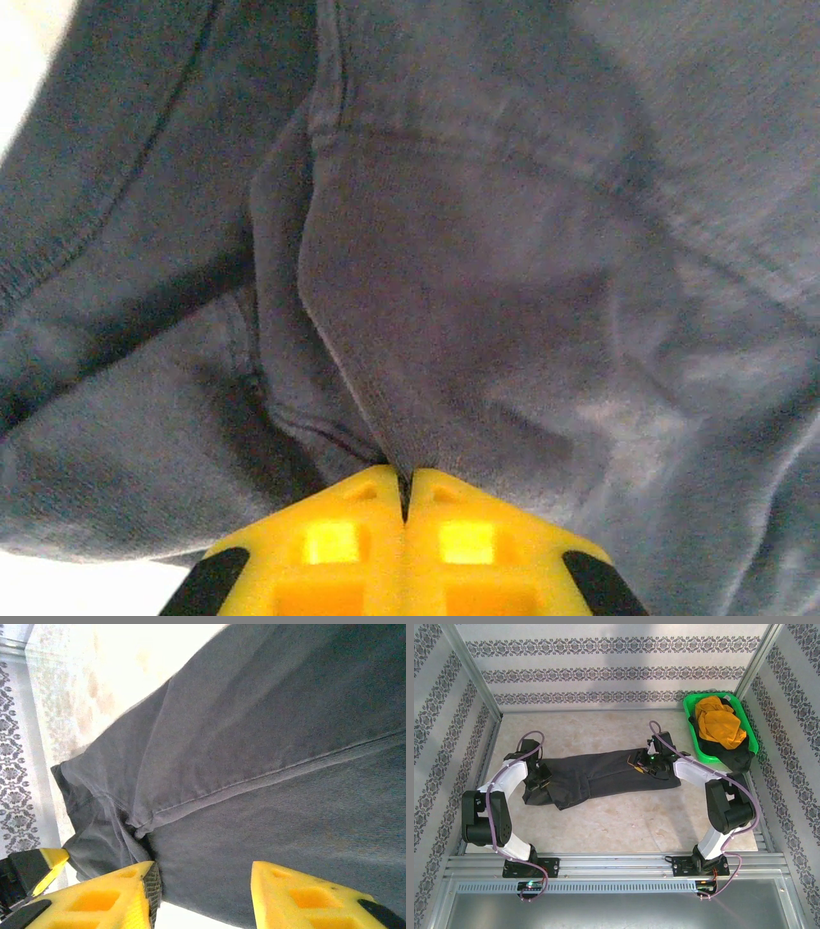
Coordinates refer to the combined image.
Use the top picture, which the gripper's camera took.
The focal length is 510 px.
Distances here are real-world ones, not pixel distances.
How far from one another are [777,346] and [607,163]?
76 mm

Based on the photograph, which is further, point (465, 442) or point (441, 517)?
point (465, 442)

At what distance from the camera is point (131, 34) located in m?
0.11

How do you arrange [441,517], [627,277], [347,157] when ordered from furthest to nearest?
[627,277] → [347,157] → [441,517]

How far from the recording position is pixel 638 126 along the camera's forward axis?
0.12 metres

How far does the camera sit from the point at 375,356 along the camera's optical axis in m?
0.11

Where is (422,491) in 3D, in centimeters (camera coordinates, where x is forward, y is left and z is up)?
(8.1, -0.4, -2.9)

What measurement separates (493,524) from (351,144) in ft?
0.26

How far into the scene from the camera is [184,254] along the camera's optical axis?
0.378ft

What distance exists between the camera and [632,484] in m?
0.15

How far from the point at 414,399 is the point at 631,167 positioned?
77 mm

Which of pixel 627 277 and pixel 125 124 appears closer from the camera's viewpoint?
pixel 125 124

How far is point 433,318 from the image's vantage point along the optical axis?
0.391 feet

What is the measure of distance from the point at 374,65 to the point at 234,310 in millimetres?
62

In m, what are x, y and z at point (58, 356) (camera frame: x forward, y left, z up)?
(0.116, 0.080, -0.010)

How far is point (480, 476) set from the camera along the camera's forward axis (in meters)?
0.12

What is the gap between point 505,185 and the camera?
11.6 cm
